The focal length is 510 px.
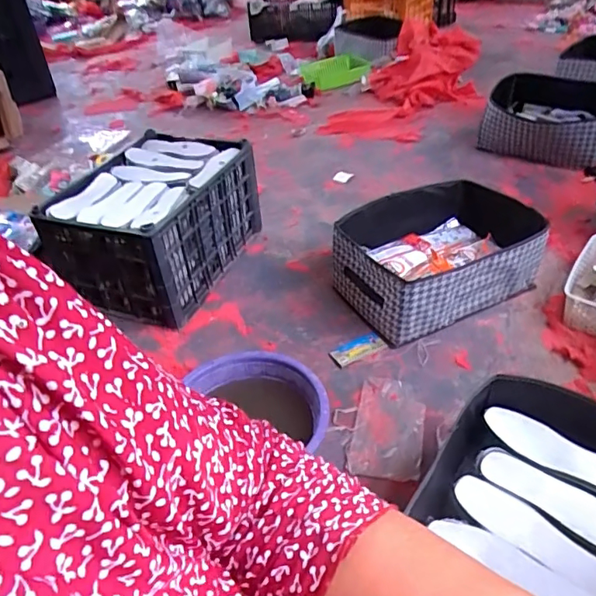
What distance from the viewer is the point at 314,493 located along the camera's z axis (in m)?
0.30

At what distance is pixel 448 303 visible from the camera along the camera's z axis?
1112 mm

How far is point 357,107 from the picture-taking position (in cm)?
242.1

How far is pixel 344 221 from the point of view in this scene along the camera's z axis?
1.28 meters

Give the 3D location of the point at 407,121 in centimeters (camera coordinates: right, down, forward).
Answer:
(47.9, -77.1, 224.7)

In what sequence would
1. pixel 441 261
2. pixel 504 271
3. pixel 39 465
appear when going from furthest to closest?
pixel 441 261 > pixel 504 271 > pixel 39 465

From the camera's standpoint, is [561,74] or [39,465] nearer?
[39,465]

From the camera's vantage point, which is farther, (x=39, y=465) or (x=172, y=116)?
(x=172, y=116)

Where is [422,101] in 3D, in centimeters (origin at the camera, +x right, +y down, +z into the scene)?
(53.8, -84.9, 222.3)

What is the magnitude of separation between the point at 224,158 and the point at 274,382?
28.14 inches

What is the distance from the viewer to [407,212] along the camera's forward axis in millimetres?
1354

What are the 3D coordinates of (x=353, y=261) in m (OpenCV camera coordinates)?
(0.130, -0.085, 1.206)

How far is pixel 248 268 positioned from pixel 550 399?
0.89m

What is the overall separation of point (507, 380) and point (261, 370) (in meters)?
0.45

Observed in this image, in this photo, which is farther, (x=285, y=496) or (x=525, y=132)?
(x=525, y=132)

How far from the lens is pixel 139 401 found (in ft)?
0.74

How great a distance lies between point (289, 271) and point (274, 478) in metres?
1.17

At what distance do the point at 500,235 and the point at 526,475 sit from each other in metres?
0.80

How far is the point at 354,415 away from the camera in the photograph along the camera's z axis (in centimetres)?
103.3

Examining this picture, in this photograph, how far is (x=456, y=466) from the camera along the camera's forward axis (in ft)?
2.92

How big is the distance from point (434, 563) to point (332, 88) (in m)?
2.75

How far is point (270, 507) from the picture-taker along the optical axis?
295mm

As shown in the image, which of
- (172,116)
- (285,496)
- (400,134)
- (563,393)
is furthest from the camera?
(172,116)
